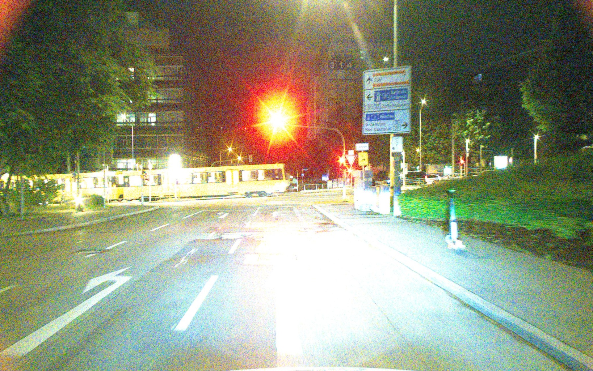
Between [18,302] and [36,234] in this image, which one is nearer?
[18,302]

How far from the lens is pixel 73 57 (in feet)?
57.8

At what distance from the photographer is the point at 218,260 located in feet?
32.4

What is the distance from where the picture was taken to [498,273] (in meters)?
7.76

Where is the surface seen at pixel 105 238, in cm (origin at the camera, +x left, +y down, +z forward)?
(563, 155, 1434)

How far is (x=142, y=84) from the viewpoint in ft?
68.4

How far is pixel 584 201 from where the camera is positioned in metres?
10.2

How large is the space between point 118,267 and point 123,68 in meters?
13.2

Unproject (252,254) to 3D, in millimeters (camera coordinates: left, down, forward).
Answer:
(1074, 1505, 10972)

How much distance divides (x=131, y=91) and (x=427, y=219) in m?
12.9

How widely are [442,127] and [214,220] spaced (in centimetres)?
6268

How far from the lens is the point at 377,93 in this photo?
66.3ft

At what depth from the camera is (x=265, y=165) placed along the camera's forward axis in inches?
2164

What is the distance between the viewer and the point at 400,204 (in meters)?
19.1

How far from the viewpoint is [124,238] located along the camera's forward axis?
14429 millimetres

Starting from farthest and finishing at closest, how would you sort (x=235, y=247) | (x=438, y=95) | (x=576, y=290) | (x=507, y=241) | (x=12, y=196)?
1. (x=438, y=95)
2. (x=12, y=196)
3. (x=235, y=247)
4. (x=507, y=241)
5. (x=576, y=290)

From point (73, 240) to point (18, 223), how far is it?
569 centimetres

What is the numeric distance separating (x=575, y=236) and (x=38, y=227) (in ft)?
54.8

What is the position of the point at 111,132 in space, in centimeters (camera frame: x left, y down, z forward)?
(845, -213, 2213)

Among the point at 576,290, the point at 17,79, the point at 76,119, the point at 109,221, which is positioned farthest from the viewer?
the point at 109,221

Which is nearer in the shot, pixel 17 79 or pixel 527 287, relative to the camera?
pixel 527 287

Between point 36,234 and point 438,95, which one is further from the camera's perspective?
point 438,95

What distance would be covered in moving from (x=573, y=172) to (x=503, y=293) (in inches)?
342
